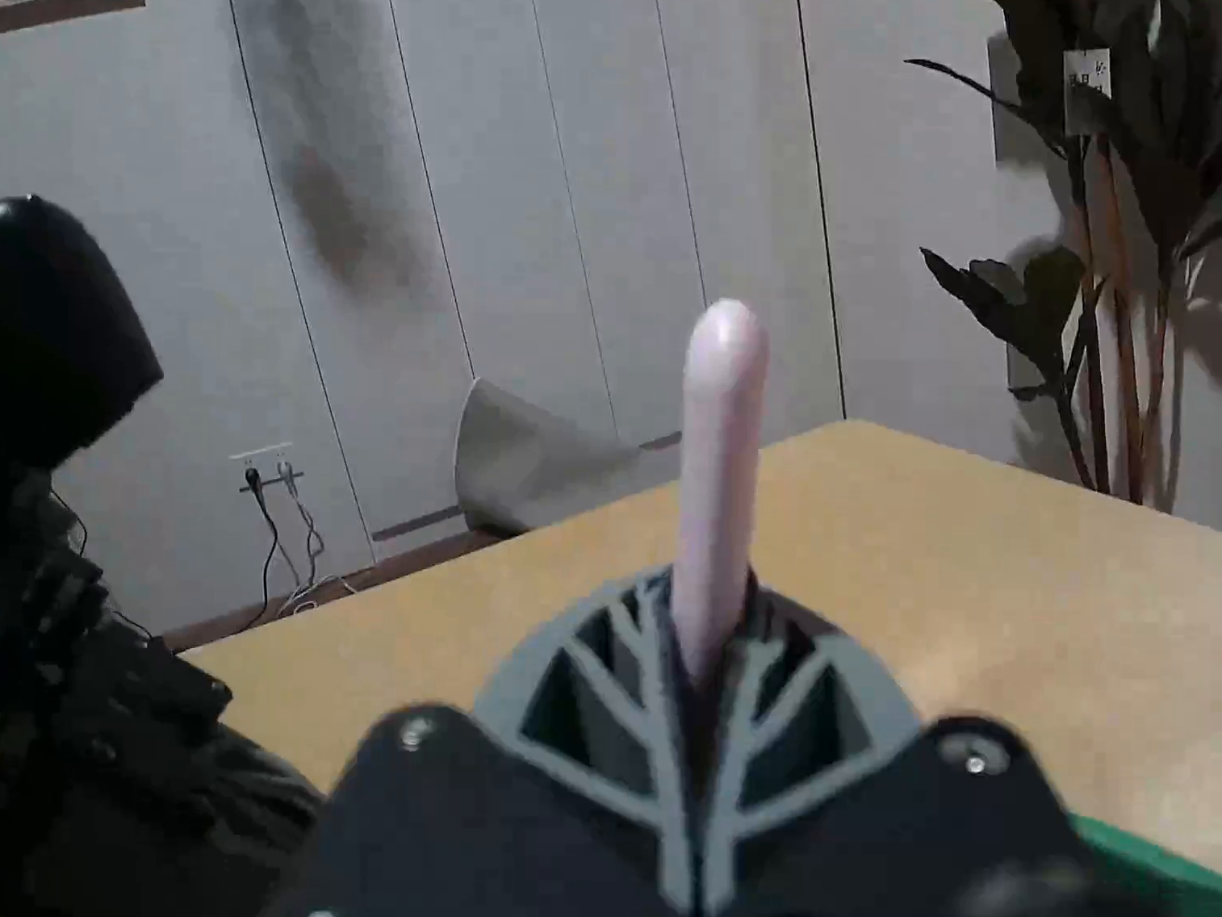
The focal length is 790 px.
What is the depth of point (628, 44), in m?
2.33
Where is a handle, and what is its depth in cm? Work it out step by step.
Pixel: (718, 460)
Endpoints: (697, 685), (732, 299)
Apparent size = √((732 − 697)² + (685 − 299)²) = 388 px
Physical size ≈ 4.9 cm
Depth = focal length × physical size / apparent size = 790 × 4.9 / 388 = 10.0 cm
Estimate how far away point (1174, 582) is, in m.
0.32
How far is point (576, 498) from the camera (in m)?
2.22
